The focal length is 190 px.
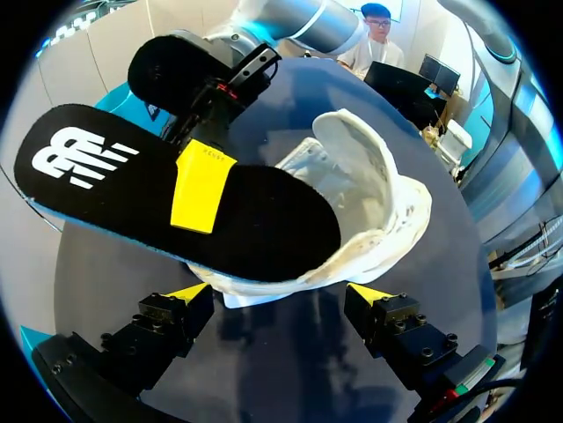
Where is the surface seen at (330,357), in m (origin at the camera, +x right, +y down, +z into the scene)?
(0.054, 0.152, 0.153)

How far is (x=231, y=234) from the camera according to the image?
9.0 cm

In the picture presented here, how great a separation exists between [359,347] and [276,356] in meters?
0.092

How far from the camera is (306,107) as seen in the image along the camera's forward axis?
374 millimetres

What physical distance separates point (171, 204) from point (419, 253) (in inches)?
11.20

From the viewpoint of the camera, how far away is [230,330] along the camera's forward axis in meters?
0.169

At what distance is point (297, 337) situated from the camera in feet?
0.544

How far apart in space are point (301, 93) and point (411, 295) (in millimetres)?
499

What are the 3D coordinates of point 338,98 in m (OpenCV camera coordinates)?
(0.156, -0.314, 0.410)

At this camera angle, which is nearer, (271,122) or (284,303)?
(284,303)

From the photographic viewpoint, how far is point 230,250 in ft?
0.291

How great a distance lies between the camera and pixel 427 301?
17.1cm

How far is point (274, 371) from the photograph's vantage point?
14.6 cm

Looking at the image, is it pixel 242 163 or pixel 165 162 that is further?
pixel 242 163

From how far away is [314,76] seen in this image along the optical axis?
50.1cm

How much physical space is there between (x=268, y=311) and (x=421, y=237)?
0.236m

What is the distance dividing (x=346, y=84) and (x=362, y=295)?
63.5cm

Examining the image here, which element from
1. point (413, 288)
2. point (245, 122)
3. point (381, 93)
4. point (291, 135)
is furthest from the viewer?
point (381, 93)

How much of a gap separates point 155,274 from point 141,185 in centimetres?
19.2

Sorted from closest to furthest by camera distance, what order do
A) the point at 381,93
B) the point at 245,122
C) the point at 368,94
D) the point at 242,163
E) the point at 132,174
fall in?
the point at 132,174 < the point at 242,163 < the point at 245,122 < the point at 368,94 < the point at 381,93

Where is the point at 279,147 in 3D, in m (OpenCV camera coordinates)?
(-0.001, -0.115, 0.301)

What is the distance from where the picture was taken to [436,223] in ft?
0.742

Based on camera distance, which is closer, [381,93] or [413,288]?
[413,288]
